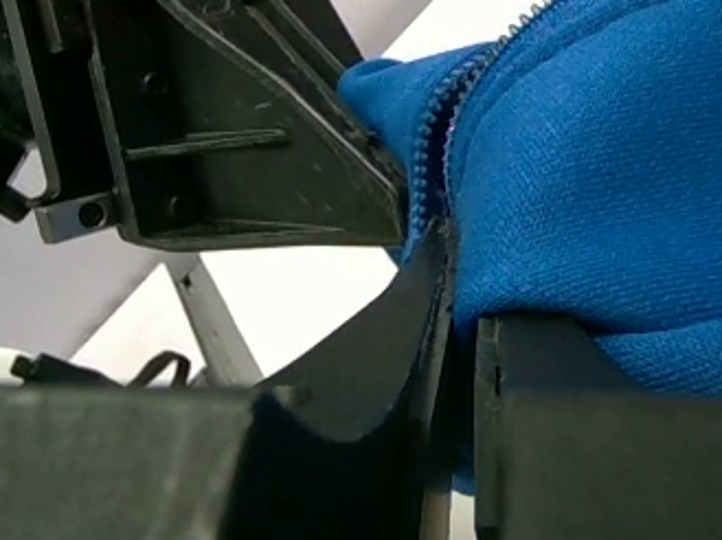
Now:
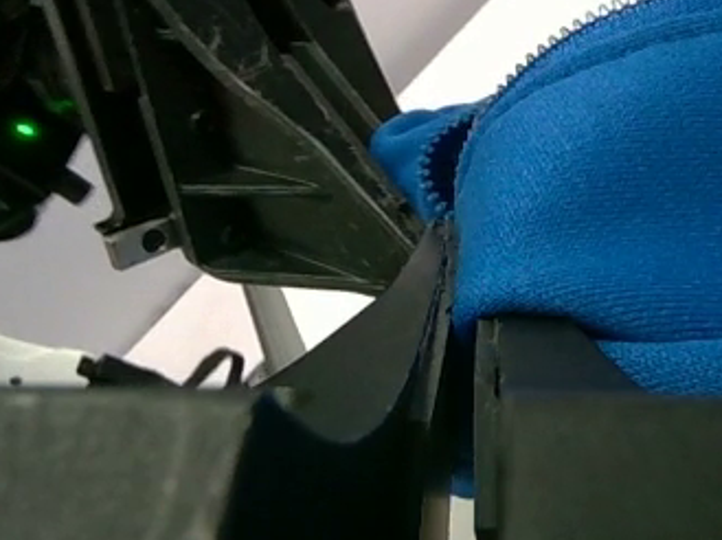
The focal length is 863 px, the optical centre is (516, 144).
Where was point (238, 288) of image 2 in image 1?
[173, 294]
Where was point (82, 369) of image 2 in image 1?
[16, 369]
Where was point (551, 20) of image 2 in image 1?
[491, 19]
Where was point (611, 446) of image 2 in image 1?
on the gripper
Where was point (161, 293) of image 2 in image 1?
[92, 308]
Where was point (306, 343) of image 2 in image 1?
[250, 342]
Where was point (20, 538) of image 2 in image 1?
on the gripper
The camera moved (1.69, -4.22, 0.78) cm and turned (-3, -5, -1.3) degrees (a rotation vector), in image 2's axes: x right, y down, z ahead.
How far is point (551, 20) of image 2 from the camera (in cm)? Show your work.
Match in image 1: (491, 19)
Lens distortion: small
With the camera's turn undone = (491, 19) rotated by (3, 5, 1.3) degrees = (570, -27)
Shift in y = -27 − 20 = -47 px
Pixels from centre = -27 − 144 = -171 px
Depth = (focal length × move down − pixels from centre × move ahead) ÷ shift = (863 × (-4.22) − (-171) × 0.78) ÷ (-47) = (-3641.86 − (-133.38)) ÷ (-47) = -3508.48 ÷ (-47) = 74.6 cm
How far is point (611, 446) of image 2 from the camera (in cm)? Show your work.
Match in image 1: it moves with the camera, so can't triangulate
Depth by eye ≈ 3.2 cm
